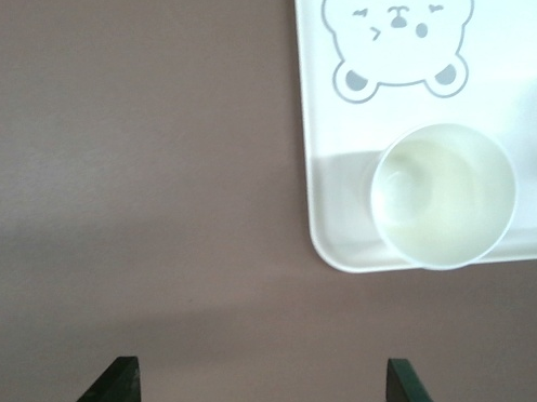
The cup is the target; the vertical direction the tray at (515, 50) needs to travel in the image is down.
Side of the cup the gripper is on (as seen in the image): left
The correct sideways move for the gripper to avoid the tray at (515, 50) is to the left.
